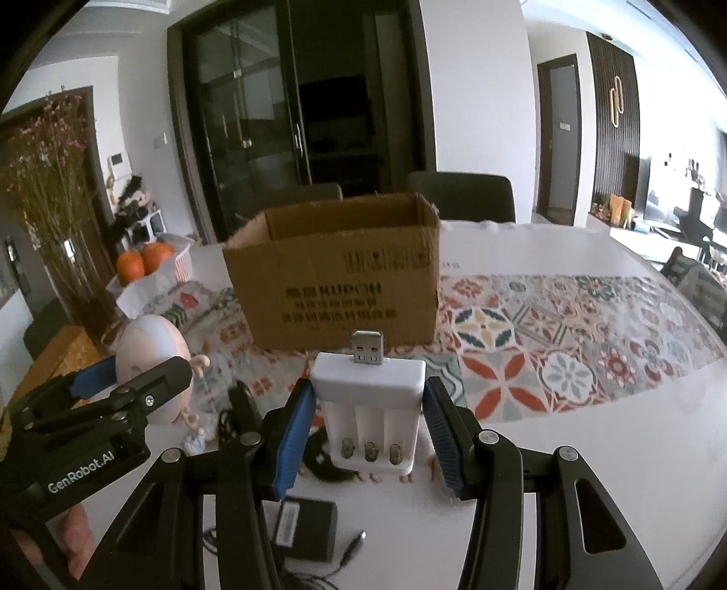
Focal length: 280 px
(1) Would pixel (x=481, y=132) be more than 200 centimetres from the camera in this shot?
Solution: nope
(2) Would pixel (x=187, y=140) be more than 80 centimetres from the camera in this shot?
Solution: yep
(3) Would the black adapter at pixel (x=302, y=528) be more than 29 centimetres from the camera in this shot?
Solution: nope
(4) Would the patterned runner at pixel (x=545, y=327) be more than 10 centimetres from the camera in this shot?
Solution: yep
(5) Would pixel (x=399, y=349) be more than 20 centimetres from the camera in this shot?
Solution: yep
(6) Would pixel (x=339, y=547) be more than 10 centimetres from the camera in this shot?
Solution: yep
